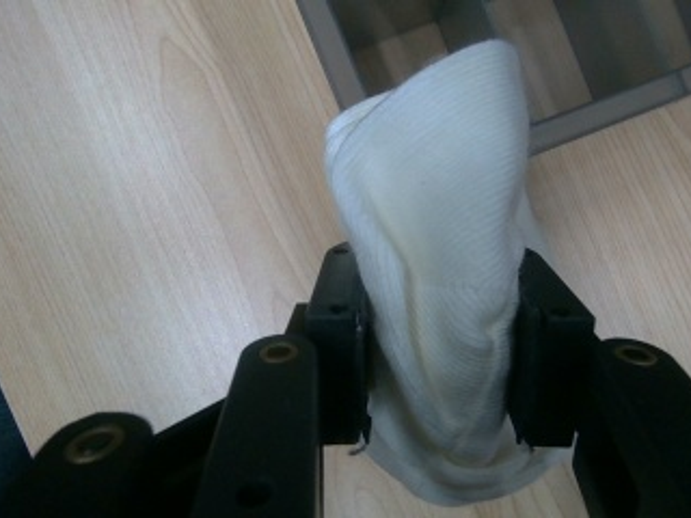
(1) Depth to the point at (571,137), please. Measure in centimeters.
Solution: The camera is 14.0 cm from the point at (571,137).
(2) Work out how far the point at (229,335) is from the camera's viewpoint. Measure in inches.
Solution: The point at (229,335) sits about 8.6 in away.
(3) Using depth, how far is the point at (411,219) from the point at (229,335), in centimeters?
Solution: Somewhere around 15.7 cm.
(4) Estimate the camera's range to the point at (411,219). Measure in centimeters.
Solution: Maybe 8.2 cm.
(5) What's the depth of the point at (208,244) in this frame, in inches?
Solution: Looks like 8.6 in.
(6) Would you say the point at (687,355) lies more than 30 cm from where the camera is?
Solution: No
